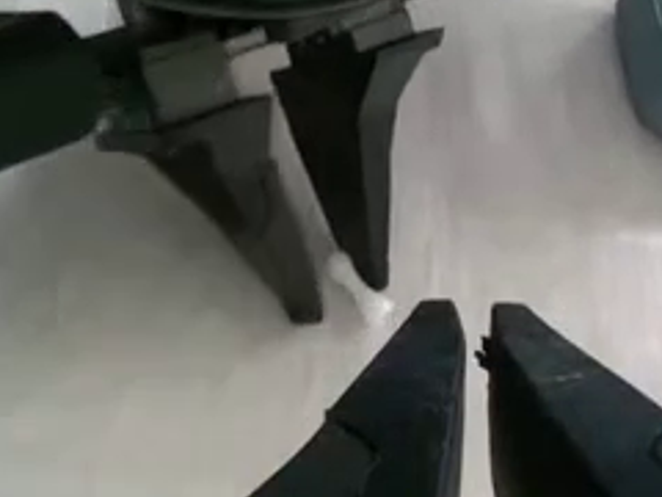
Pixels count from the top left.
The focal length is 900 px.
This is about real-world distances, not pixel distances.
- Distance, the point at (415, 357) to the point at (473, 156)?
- 23.6 centimeters.
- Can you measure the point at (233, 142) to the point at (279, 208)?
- 2.7 centimeters.
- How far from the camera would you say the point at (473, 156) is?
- 31.7 centimeters.
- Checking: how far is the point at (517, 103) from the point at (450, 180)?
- 5.1 centimeters.
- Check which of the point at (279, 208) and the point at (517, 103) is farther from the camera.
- The point at (517, 103).
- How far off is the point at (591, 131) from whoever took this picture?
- 33.9 centimeters.
